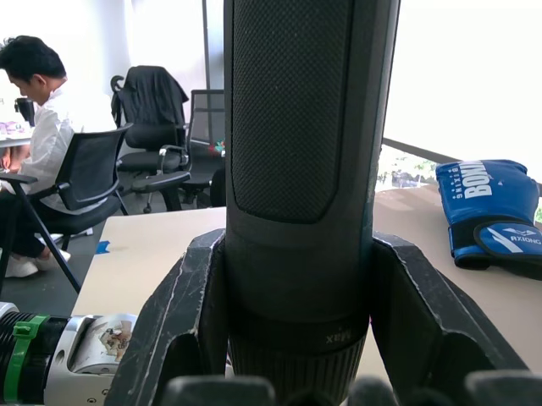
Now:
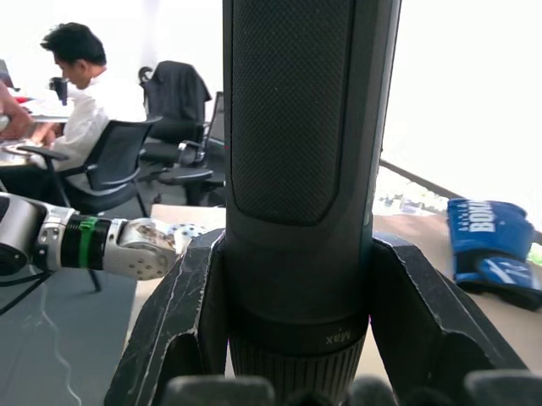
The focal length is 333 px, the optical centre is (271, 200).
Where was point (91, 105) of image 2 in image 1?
[53, 119]
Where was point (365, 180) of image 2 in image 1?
on the gripper
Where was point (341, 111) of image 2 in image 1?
on the gripper
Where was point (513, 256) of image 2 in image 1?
[518, 220]
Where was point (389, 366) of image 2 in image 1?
on the gripper
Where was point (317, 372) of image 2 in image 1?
on the gripper
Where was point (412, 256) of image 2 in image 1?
on the gripper
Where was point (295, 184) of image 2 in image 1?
moved
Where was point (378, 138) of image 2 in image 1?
on the gripper
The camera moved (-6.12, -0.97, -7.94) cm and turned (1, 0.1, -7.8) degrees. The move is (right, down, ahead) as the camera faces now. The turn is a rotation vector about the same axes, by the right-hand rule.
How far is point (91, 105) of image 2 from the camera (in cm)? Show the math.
Same point in image 1: (53, 119)
Lens distortion: small
With the camera's turn undone = (53, 119) rotated by (-1, -0.1, 7.8) degrees = (66, 96)
Disparity in x = 66 - 91 = -25 px
Pixels from centre = 66 - 271 = -205 px
Depth = (focal length · move right - pixels from centre · move ahead) / disparity = (333 · (-6.12) - (-205) · (-7.94)) / (-25) = (-2037.96 - 1627.7) / (-25) = -3665.66 / (-25) = 146.6 cm
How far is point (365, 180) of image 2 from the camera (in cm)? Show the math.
Same point in image 1: it moves with the camera, so can't triangulate
Estimated depth ≈ 6.7 cm
